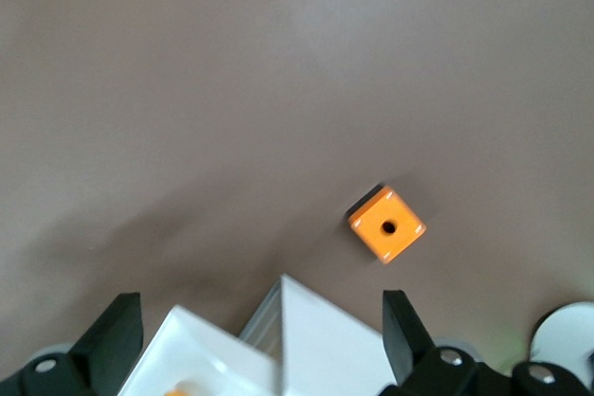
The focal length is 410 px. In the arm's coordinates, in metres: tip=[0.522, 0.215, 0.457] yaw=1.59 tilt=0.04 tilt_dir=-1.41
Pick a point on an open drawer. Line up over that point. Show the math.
Open drawer: at (186, 356)
Going straight down, the gripper lands at: (290, 152)
Offset right in the picture ≈ -0.106 m
Offset up in the picture ≈ -0.184 m
Picture right, in the arm's axes = (cos(yaw), sin(yaw)) = (cos(1.59), sin(1.59)) = (-0.019, 1.000)
Picture up, in the arm's axes = (-sin(yaw), cos(yaw)) = (-1.000, -0.019)
Move = offset right × picture right + offset up × picture up = -0.106 × (-0.019, 1.000) + (-0.184) × (-1.000, -0.019) = (0.186, -0.103) m
Goal = tip + move = (0.522, 0.215) + (0.186, -0.103) = (0.708, 0.112) m
Distance to move = √(0.186² + (-0.103)²) = 0.213 m
Lined up before the move (within 0.02 m)? 0.213 ≥ 0.02, so no
